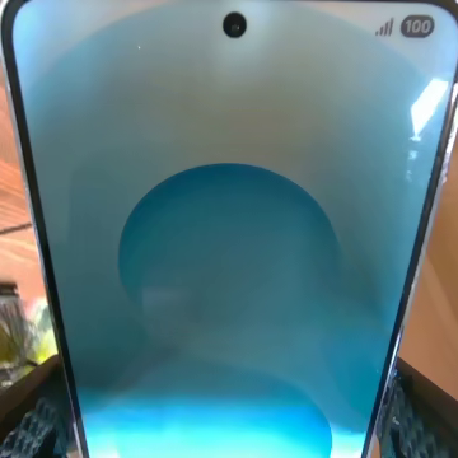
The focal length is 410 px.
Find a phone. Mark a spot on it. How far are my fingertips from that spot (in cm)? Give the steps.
Where the fingertips would meet: at (225, 376), depth ≈ 9.5 cm
Phone: at (235, 125), depth ≈ 6.7 cm
Forward = object depth - fingertip depth = 6.7 - 9.5 = -2.8 cm
Right of the fingertips ≈ 0.2 cm
Down from the fingertips ≈ -5.1 cm
Distance = √(forward² + right² + down²) = √((-2.8)² + 0.2² + (-5.1)²) = 5.8 cm
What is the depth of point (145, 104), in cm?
6.6
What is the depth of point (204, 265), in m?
0.078
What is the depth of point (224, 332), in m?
0.084
